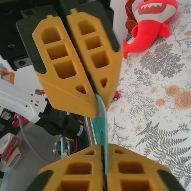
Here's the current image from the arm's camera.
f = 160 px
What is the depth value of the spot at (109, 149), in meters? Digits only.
0.082

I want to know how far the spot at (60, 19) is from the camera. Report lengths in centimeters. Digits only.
9.8

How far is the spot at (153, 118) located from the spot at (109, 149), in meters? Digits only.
0.303

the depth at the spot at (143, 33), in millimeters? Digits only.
476

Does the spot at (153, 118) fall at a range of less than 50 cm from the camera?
Yep

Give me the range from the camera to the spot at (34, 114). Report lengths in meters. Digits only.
0.397

